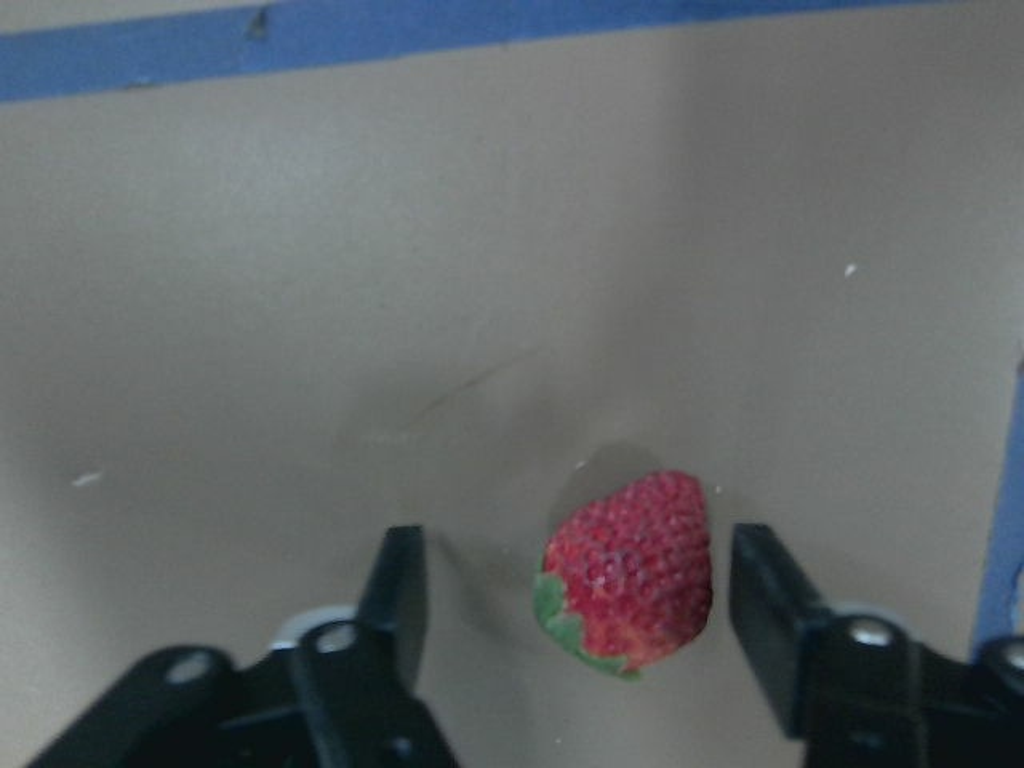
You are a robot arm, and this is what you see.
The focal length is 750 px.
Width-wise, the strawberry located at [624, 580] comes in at 34 mm.
